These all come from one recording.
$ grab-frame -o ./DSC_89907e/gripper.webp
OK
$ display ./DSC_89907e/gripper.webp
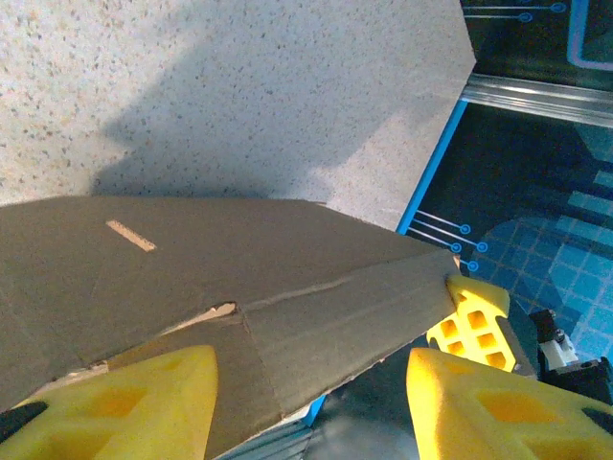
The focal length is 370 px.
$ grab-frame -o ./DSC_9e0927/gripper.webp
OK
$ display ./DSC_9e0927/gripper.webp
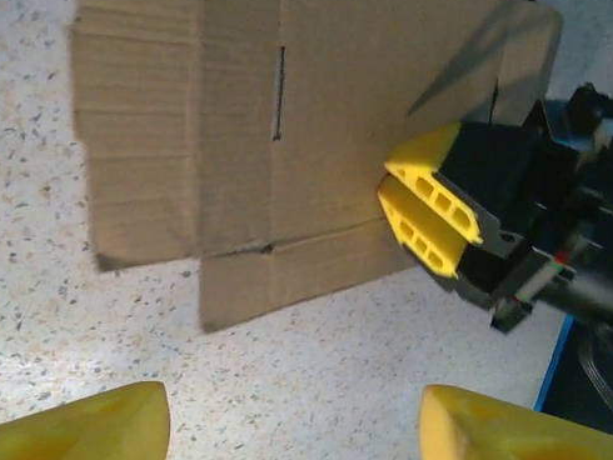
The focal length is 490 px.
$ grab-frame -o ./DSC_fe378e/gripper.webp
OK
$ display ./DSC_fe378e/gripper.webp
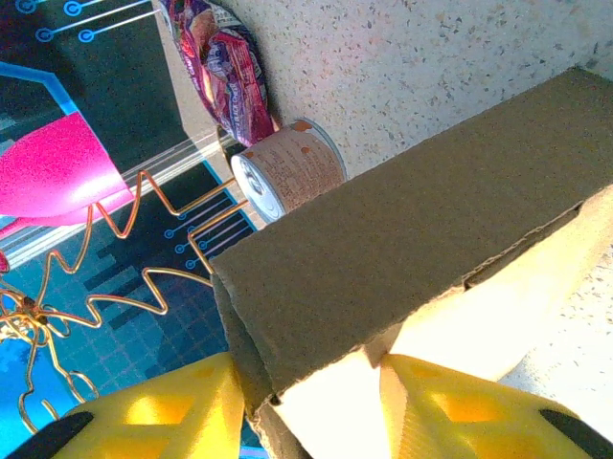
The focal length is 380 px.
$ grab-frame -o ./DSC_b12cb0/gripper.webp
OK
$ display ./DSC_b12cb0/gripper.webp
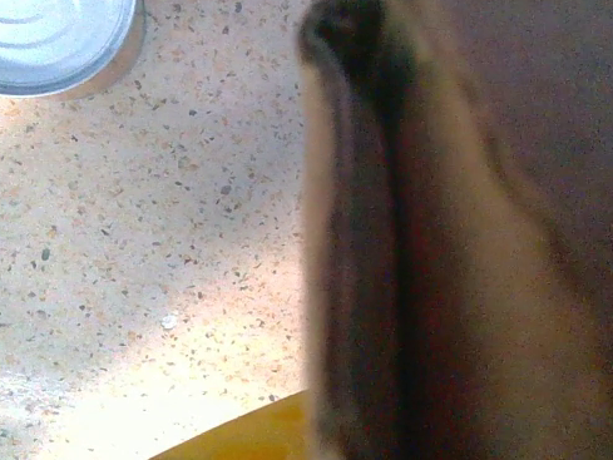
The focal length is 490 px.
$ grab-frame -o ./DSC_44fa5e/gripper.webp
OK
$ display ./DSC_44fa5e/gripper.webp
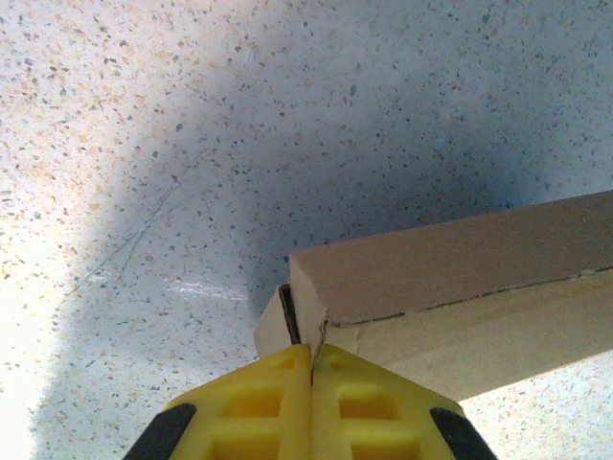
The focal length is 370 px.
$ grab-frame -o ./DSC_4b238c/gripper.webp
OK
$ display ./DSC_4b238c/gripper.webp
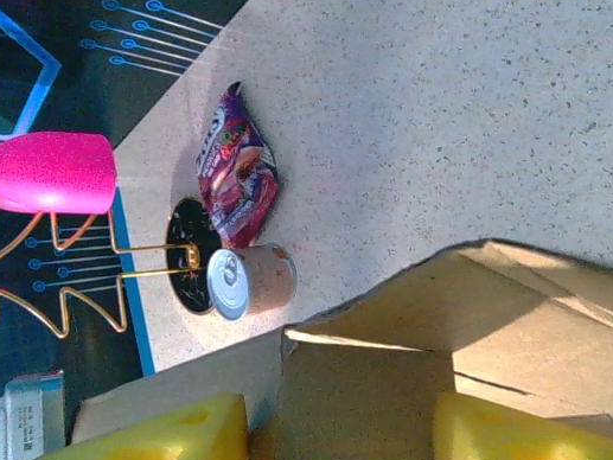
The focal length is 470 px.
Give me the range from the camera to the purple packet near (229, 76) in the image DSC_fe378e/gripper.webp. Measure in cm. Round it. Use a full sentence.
Along the camera's viewing axis, the purple packet near (229, 76) in the image DSC_fe378e/gripper.webp is 29 cm out.
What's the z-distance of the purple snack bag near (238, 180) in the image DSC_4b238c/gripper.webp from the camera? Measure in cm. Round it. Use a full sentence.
Looking through the camera, the purple snack bag near (238, 180) in the image DSC_4b238c/gripper.webp is about 50 cm away.
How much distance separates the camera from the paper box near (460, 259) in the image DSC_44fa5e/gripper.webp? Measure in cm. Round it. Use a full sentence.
The estimated depth of the paper box near (460, 259) in the image DSC_44fa5e/gripper.webp from the camera is 10 cm.
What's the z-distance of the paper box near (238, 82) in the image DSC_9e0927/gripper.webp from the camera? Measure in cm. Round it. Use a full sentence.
The paper box near (238, 82) in the image DSC_9e0927/gripper.webp appears at a camera distance of 20 cm.
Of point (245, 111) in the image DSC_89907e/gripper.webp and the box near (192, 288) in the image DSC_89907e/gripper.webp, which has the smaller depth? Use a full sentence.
Between the box near (192, 288) in the image DSC_89907e/gripper.webp and point (245, 111) in the image DSC_89907e/gripper.webp, the nearer to the camera turns out to be the box near (192, 288) in the image DSC_89907e/gripper.webp.
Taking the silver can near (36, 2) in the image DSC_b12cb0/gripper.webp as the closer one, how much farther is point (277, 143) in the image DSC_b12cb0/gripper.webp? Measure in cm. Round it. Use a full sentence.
Relative to the silver can near (36, 2) in the image DSC_b12cb0/gripper.webp, point (277, 143) in the image DSC_b12cb0/gripper.webp is further back by 9 cm.
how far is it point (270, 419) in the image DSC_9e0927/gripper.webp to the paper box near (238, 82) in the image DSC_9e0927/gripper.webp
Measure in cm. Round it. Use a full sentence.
Between point (270, 419) in the image DSC_9e0927/gripper.webp and the paper box near (238, 82) in the image DSC_9e0927/gripper.webp, the distance is 18 cm.
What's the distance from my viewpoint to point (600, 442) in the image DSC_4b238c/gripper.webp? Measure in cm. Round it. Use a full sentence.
Point (600, 442) in the image DSC_4b238c/gripper.webp has a depth from the camera of 6 cm.
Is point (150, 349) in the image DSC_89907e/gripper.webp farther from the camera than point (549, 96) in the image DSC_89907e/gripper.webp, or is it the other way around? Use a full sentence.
Comparing how far point (150, 349) in the image DSC_89907e/gripper.webp and point (549, 96) in the image DSC_89907e/gripper.webp are from the camera, the farther is point (549, 96) in the image DSC_89907e/gripper.webp.
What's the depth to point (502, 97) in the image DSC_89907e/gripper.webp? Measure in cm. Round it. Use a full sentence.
Seen from the camera, point (502, 97) in the image DSC_89907e/gripper.webp lies at a depth of 66 cm.
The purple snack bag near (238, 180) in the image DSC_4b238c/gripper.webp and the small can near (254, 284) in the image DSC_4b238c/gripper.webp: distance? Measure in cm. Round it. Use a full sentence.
Measured point to point, the purple snack bag near (238, 180) in the image DSC_4b238c/gripper.webp and the small can near (254, 284) in the image DSC_4b238c/gripper.webp are 11 cm apart.
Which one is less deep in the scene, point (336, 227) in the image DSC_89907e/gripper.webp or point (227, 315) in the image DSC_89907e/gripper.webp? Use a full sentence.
Looking at point (336, 227) in the image DSC_89907e/gripper.webp and point (227, 315) in the image DSC_89907e/gripper.webp, the camera sits closer to point (227, 315) in the image DSC_89907e/gripper.webp.
